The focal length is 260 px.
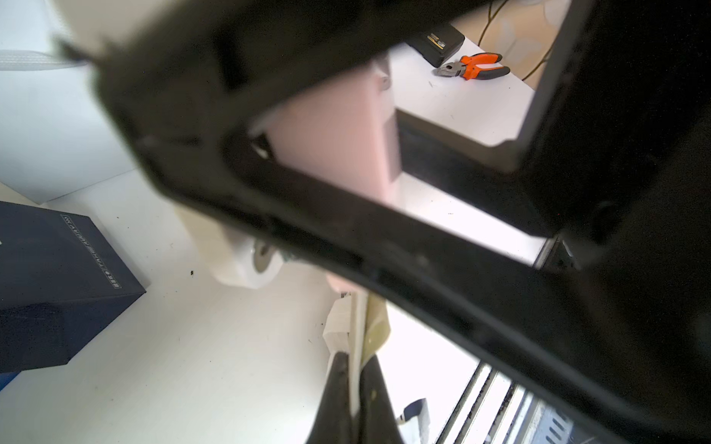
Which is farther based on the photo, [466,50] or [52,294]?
[466,50]

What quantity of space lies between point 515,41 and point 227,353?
759 millimetres

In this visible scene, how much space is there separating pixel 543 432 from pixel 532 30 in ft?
2.175

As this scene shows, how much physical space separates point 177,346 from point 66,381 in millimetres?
104

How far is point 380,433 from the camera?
60mm

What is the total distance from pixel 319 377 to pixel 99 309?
0.768 ft

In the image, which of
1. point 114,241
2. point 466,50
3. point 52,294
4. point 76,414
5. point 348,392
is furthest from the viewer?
point 466,50

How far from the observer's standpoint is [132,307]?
0.965 feet

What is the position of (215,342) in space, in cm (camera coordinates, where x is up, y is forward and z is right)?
(-13.0, 29.6, -16.3)

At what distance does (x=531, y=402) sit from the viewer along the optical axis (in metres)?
0.322

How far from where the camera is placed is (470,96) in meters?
0.487

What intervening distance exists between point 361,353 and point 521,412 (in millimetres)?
363

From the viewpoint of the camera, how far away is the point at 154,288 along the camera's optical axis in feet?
0.996

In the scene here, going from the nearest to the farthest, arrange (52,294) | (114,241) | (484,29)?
(52,294), (114,241), (484,29)

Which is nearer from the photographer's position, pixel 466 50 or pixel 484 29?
pixel 466 50

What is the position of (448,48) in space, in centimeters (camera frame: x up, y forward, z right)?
(31.2, 48.9, 17.9)

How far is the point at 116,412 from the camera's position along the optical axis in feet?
0.865

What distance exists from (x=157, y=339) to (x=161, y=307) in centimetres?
3.2

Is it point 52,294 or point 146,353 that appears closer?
point 52,294

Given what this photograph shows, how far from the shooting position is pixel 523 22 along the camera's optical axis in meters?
0.528

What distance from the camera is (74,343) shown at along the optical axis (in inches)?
10.28

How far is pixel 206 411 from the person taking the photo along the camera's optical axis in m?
0.275

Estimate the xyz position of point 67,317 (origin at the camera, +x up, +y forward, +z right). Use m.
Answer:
(-0.080, 0.229, -0.258)
